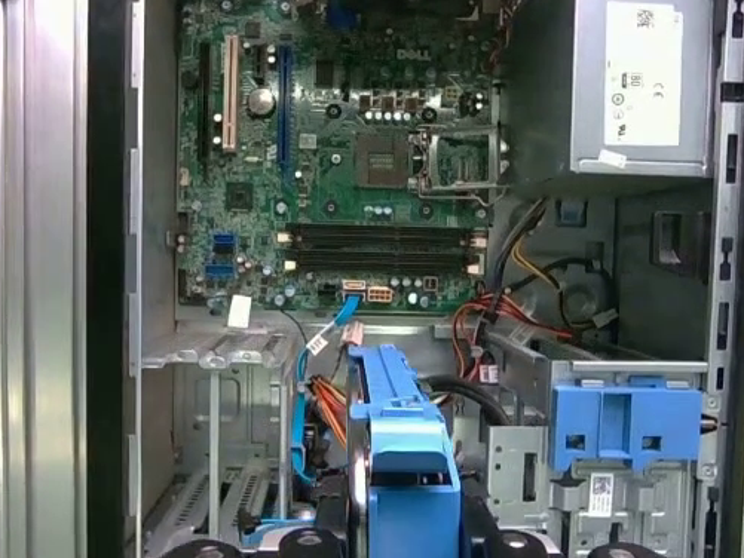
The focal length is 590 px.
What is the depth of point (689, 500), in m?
0.332
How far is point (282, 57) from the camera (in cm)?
45.0
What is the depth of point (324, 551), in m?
0.106
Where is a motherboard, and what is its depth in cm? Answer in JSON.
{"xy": [339, 138], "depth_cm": 46.0}
